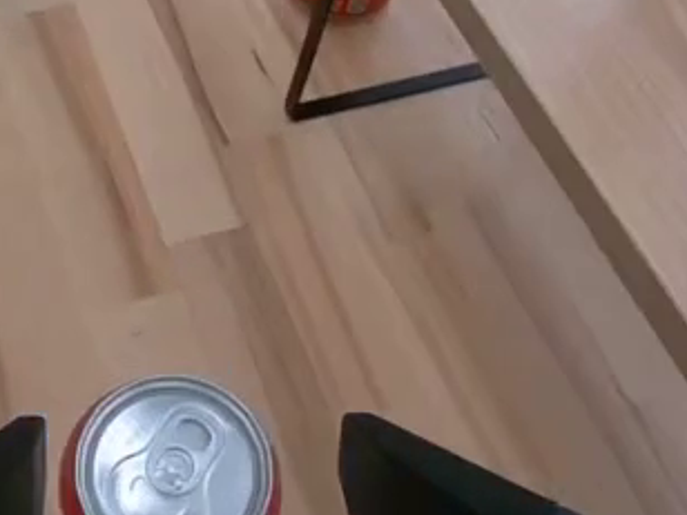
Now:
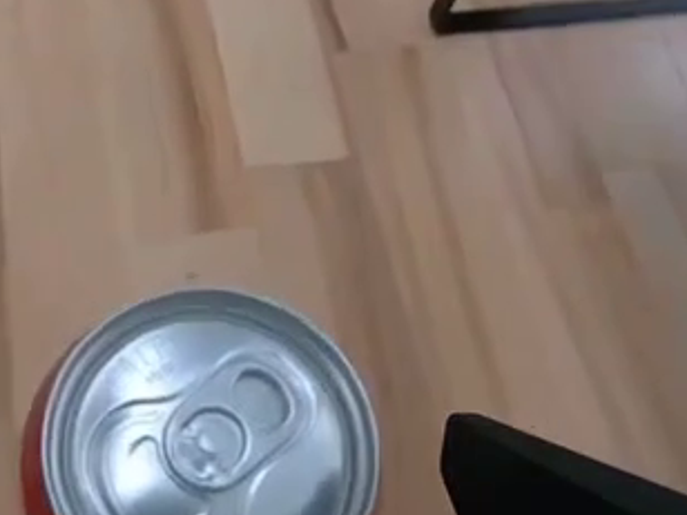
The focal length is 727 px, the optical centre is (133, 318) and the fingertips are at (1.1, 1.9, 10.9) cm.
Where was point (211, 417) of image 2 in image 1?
[171, 453]
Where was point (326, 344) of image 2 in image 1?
[230, 397]
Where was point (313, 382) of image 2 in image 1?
[224, 418]
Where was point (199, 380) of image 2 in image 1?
[157, 432]
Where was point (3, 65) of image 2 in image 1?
out of view
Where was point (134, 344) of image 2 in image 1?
[118, 416]
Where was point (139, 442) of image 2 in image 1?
[134, 481]
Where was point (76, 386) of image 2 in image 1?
[90, 449]
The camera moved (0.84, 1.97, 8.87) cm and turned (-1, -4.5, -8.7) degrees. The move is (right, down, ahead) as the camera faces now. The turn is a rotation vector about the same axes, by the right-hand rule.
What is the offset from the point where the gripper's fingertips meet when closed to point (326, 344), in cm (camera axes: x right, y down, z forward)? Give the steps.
Match in image 1: (230, 397)
Lens distortion: small
Corrected for the turn = (230, 397) rotated by (1, 4.5, 8.7) degrees = (276, 403)
Parallax in y = 403 - 344 = 59 px
Pixels from centre = 403 - 318 = 85 px
Depth = (focal length * move down - pixels from centre * move ahead) / parallax = (727 * 1.97 - 85 * 8.87) / 59 = (1432.19 - 753.95) / 59 = 678.24 / 59 = 11.5 cm
Right of the camera = (x - centre x) * depth / focal length = (326 - 133) * 11.5 / 727 = 3.1 cm
Down from the camera = (y - centre y) * depth / focal length = (344 - 318) * 11.5 / 727 = 0.4 cm
Offset = (right, down, depth) - fingertips = (3.1, 0.4, 11.5) - (1.1, 1.9, 10.9) = (2.0, -1.5, 0.6) cm
Between the fingers? maybe
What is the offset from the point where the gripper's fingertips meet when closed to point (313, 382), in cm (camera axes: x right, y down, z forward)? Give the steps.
Match in image 1: (224, 418)
Lens distortion: small
Corrected for the turn = (224, 418) rotated by (1, 4.5, 8.7) degrees = (267, 423)
Parallax in x = 267 - 313 = -46 px
Pixels from centre = 267 - 133 = 134 px
Depth = (focal length * move right - pixels from centre * move ahead) / parallax = (727 * 0.84 - 134 * 8.87) / (-46) = (610.68 - 1188.58) / (-46) = -577.9 / (-46) = 12.6 cm
Right of the camera = (x - centre x) * depth / focal length = (313 - 133) * 12.6 / 727 = 3.1 cm
Down from the camera = (y - centre y) * depth / focal length = (382 - 318) * 12.6 / 727 = 1.1 cm
Offset = (right, down, depth) - fingertips = (3.1, 1.1, 12.6) - (1.1, 1.9, 10.9) = (2.0, -0.8, 1.7) cm
Between the fingers? no
